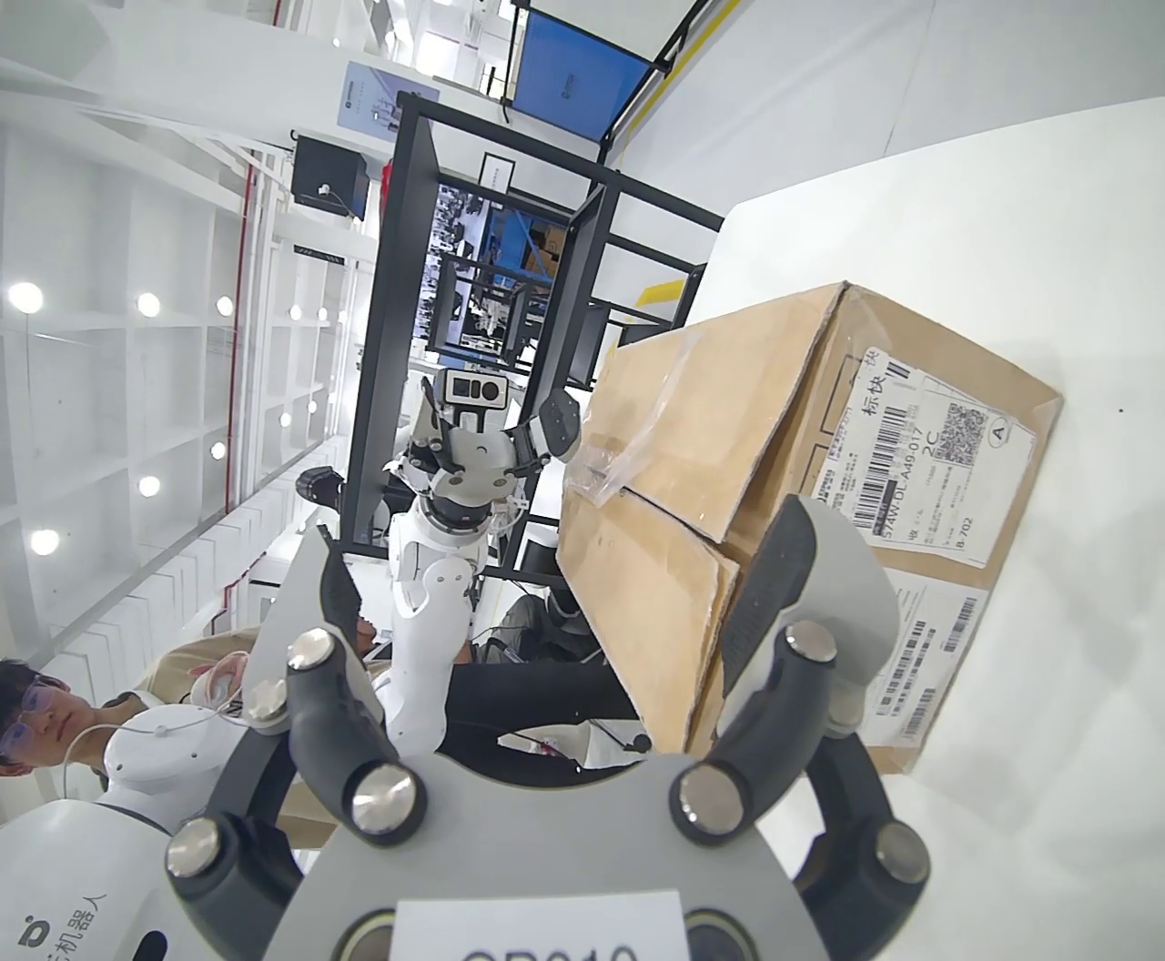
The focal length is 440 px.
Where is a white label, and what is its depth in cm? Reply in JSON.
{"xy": [924, 469], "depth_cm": 21.0}
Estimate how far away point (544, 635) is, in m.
1.568
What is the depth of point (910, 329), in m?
0.191
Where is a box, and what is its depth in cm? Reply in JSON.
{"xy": [835, 395], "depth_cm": 19.2}
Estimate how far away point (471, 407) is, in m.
0.423
